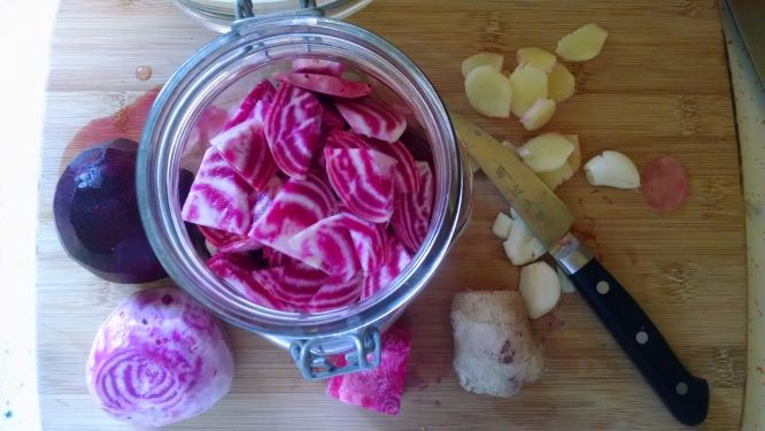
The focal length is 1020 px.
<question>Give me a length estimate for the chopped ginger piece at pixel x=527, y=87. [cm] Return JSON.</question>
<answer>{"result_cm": 2.3}</answer>
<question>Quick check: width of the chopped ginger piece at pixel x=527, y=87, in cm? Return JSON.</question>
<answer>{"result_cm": 1.6}</answer>
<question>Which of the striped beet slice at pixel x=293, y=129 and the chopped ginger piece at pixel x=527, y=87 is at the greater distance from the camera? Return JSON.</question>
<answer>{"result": "chopped ginger piece"}</answer>
